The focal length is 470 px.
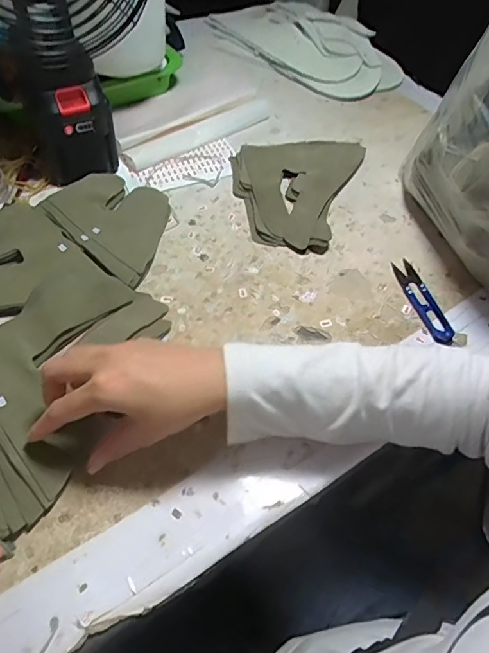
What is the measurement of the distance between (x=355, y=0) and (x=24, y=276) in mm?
2285

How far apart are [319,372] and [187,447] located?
12.1cm

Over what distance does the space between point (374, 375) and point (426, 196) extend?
25.2 cm

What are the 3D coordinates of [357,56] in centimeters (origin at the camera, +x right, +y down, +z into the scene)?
(17.2, -40.9, 71.0)

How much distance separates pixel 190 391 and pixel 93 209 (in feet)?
0.929

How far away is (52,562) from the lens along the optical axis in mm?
312

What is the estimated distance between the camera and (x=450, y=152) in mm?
414

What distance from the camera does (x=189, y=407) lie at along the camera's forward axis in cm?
30.5

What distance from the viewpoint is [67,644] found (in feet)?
0.937

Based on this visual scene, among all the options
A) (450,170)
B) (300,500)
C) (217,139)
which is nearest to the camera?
(300,500)

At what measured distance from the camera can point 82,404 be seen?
30.1cm

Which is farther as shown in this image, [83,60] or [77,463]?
[83,60]

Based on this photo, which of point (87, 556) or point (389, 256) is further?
point (389, 256)

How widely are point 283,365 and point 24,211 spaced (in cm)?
33.4

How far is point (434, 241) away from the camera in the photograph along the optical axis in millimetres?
502

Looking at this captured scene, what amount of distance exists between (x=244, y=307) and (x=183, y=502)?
0.614 feet

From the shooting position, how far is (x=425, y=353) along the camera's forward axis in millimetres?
338

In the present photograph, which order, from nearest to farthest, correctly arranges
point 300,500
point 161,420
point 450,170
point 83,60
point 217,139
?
point 161,420 < point 300,500 < point 450,170 < point 83,60 < point 217,139

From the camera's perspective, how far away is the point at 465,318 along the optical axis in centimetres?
43.9

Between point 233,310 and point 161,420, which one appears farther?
point 233,310

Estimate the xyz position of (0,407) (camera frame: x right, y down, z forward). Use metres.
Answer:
(-0.187, 0.062, 0.359)

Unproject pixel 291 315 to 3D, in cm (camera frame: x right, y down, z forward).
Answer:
(4.5, -1.1, 44.6)

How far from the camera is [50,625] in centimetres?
29.0
